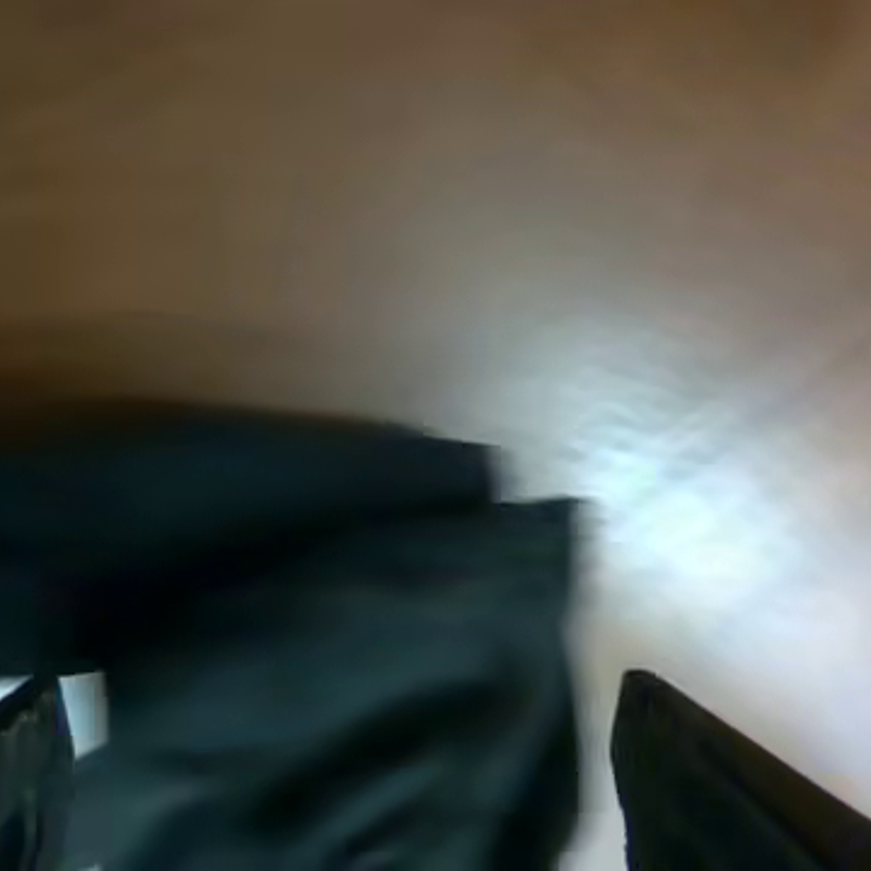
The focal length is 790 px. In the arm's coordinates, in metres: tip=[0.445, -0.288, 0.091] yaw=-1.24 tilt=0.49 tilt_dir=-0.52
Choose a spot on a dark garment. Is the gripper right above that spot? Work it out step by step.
Dark garment: pixel (279, 564)
Going straight down, the gripper lands at: (194, 530)
Offset right in the picture ≈ 0.020 m
Offset up in the picture ≈ -0.010 m
Picture right, in the arm's axes = (cos(yaw), sin(yaw)) = (cos(-1.24), sin(-1.24)) = (0.325, -0.946)
Picture up, in the arm's axes = (-sin(yaw), cos(yaw)) = (0.946, 0.325)
Move = offset right * picture right + offset up * picture up = 0.020 * (0.325, -0.946) + (-0.010) * (0.946, 0.325) = (-0.003, -0.022) m
Goal = tip + move = (0.445, -0.288) + (-0.003, -0.022) = (0.442, -0.310) m
Distance to move = sqrt((-0.003)^2 + (-0.022)^2) = 0.022 m
Lined up (within 0.02 m)? 0.022 >= 0.02, so no
